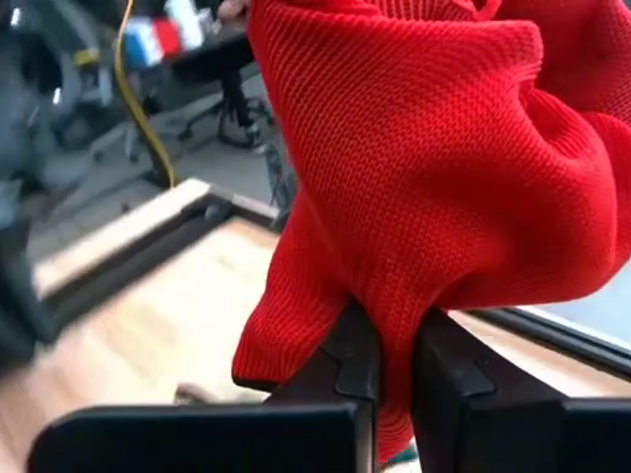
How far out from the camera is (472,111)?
3.05 inches

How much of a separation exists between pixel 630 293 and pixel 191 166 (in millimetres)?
2531

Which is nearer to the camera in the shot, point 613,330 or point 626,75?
point 626,75

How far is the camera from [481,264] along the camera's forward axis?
9.0 cm

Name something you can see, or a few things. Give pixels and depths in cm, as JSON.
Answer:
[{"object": "red knit", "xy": [372, 284], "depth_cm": 8.9}]

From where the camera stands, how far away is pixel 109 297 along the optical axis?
59.0cm

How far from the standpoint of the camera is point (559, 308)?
1.433 metres

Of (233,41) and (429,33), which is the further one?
(233,41)

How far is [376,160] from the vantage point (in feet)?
0.270

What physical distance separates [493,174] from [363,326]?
4.0 cm

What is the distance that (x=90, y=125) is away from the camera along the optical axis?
328.9cm

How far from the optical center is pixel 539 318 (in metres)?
0.404

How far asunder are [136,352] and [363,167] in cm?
49.3

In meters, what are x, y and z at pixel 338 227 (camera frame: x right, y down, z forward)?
(0.005, -0.002, 0.090)

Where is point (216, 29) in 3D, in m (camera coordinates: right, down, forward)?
(-0.567, -1.197, 2.502)

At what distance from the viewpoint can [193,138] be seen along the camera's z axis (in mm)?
3302

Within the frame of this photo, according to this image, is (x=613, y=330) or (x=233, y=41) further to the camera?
(x=233, y=41)

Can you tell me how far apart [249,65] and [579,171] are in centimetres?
313.5
